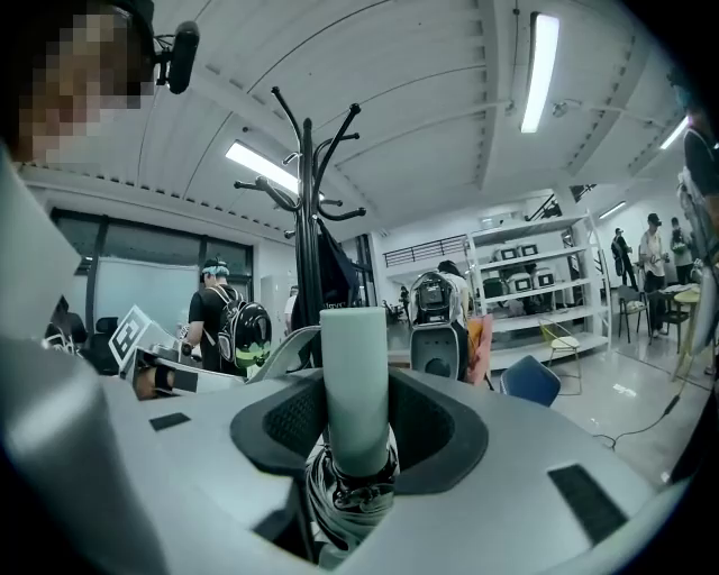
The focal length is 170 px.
What depth does the camera see pixel (455, 183) at? Use m. A rough figure will do.
Answer: 2.3
Of pixel (451, 165) and pixel (285, 218), which is a longer way from the camera?
Answer: pixel (285, 218)
Now determine: pixel (243, 225) or pixel (469, 173), which is farther from the camera?
Answer: pixel (243, 225)
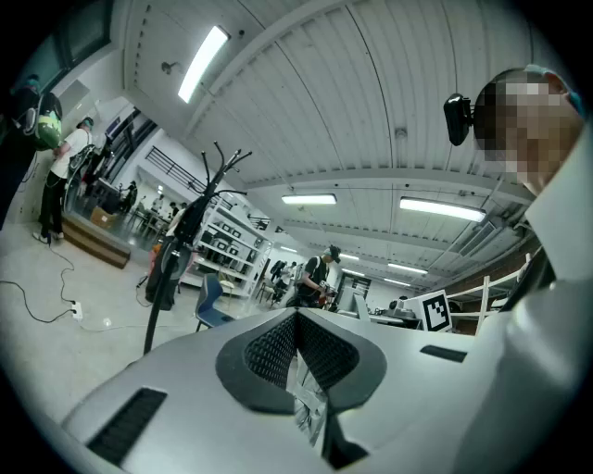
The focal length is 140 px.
What depth does the camera see pixel (402, 203) at? Use m. A rough figure will do.
Answer: 1.6
Of pixel (233, 233) and pixel (321, 222), which is a longer way from the camera?
Answer: pixel (321, 222)
Now determine: pixel (314, 359) or pixel (191, 209), which is farther from the camera?
Answer: pixel (191, 209)
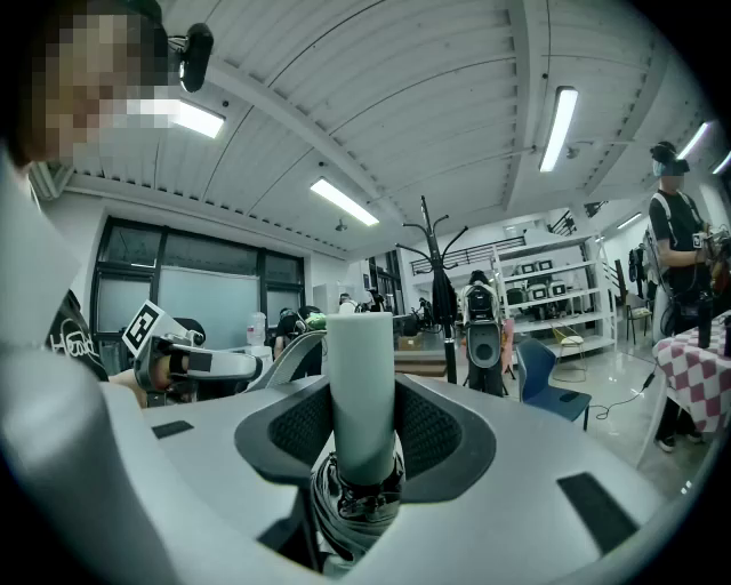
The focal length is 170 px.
What depth does the camera see pixel (315, 297) at? Use m. A rough figure will do.
Answer: 3.4
Of pixel (360, 275) and pixel (227, 346), which is a longer way from the camera?
Answer: pixel (360, 275)
Now determine: pixel (314, 197) or pixel (329, 280), which is farther from the camera?
Answer: pixel (329, 280)
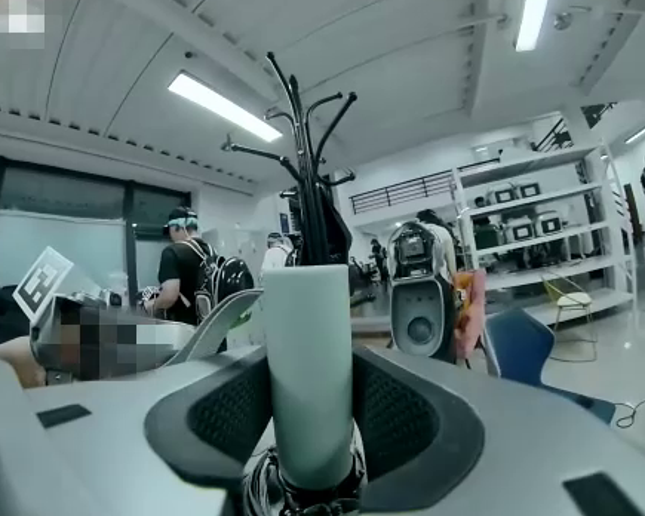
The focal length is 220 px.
What depth does the camera see pixel (245, 200) at? Use m. A rough figure will do.
Answer: 4.0
Of pixel (140, 240) and pixel (190, 64), which is a longer way from the camera?
Answer: pixel (140, 240)
Now determine: pixel (488, 335) or pixel (464, 83), which is farther from the camera?
Answer: pixel (464, 83)
